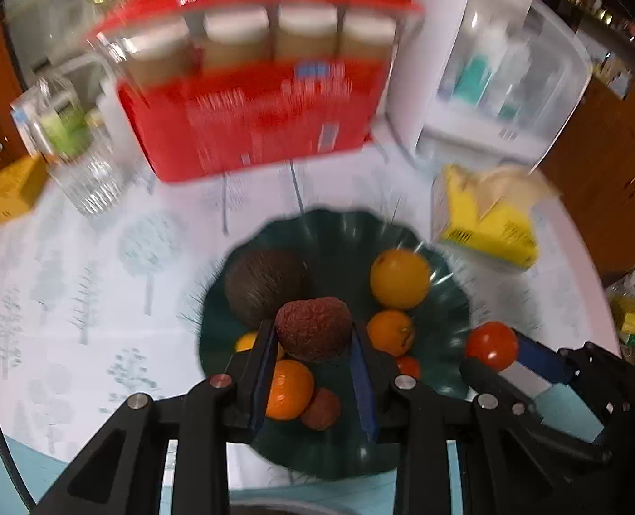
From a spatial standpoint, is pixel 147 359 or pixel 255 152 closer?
pixel 147 359

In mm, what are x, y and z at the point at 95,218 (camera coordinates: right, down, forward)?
(-279, -50, 268)

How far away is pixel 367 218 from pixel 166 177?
236mm

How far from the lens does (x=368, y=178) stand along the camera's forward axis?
0.339m

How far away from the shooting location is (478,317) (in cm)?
25.9

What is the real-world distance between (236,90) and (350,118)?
0.140 m

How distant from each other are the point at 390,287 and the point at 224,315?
0.445 feet

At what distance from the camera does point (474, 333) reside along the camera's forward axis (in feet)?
0.470

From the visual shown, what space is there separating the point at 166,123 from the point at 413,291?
0.267m

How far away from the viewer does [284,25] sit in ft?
0.592

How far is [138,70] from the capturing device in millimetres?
156

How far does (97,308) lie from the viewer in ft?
0.711

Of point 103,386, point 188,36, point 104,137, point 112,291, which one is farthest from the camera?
point 104,137

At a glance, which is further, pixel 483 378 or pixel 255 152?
pixel 255 152

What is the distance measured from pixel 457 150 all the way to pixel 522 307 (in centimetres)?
22.0

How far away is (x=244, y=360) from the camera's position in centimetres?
9.0

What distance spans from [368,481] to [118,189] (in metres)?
0.424

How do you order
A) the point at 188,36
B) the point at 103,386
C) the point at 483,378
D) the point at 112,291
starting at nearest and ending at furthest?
the point at 483,378 < the point at 188,36 < the point at 103,386 < the point at 112,291

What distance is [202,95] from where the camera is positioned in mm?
201

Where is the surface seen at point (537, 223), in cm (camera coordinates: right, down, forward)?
(35.8, -5.5, 34.7)

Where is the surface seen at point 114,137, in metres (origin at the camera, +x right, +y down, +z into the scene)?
(-0.263, -0.158, 0.269)

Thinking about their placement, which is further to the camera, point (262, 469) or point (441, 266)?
point (441, 266)

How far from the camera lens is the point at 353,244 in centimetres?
26.9
